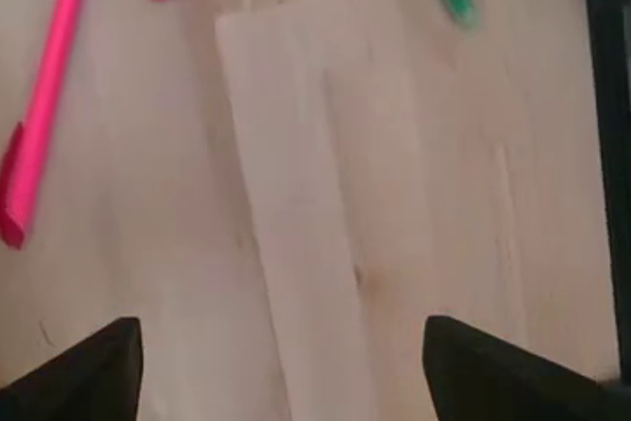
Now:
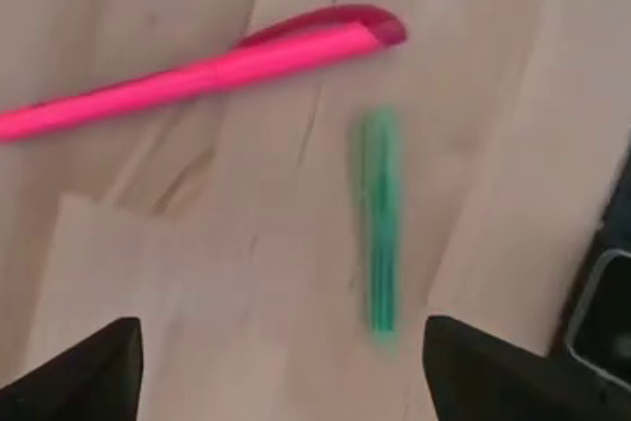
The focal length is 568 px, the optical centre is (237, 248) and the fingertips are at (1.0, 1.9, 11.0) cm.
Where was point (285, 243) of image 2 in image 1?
out of view
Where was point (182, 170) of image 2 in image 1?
out of view
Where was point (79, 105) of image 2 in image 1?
out of view
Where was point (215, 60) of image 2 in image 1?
out of view
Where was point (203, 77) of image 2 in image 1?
out of view
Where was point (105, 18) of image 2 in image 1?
out of view
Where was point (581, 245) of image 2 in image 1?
out of view
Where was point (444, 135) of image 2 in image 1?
out of view
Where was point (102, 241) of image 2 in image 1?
[254, 40]
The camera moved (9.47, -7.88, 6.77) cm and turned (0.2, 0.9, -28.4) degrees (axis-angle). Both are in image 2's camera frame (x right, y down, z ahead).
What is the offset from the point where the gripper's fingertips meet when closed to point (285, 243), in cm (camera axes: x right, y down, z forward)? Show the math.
In image 1: out of view, so can't triangulate
Depth: about 20.1 cm
Right of the camera = (x - centre x) * depth / focal length = (285 - 237) * 20.1 / 568 = 1.7 cm
Down from the camera = (y - centre y) * depth / focal length = (243 - 248) * 20.1 / 568 = -0.2 cm
Offset = (right, down, depth) - fingertips = (1.7, -0.2, 20.1) - (1.0, 1.9, 11.0) = (0.7, -2.1, 9.1) cm
Between the fingers? no
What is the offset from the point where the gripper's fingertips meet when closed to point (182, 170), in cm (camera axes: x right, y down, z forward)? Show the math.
In image 1: out of view, so can't triangulate
Depth: about 19.2 cm
Right of the camera = (x - centre x) * depth / focal length = (182 - 237) * 19.2 / 568 = -1.9 cm
Down from the camera = (y - centre y) * depth / focal length = (170 - 248) * 19.2 / 568 = -2.6 cm
Offset = (right, down, depth) - fingertips = (-1.9, -2.6, 19.2) - (1.0, 1.9, 11.0) = (-2.9, -4.5, 8.2) cm
Between the fingers? no
